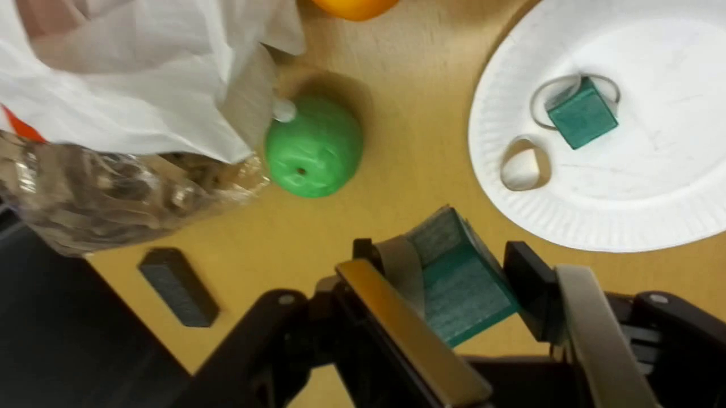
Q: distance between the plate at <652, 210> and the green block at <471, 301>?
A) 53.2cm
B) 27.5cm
B
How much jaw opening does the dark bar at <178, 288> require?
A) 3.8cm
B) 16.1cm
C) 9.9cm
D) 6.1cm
D
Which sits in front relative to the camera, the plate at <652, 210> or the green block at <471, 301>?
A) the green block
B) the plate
A
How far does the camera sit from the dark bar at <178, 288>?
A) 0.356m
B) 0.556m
B
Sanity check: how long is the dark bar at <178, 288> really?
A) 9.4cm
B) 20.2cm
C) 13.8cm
C
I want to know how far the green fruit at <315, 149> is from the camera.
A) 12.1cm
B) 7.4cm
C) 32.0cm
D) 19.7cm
C
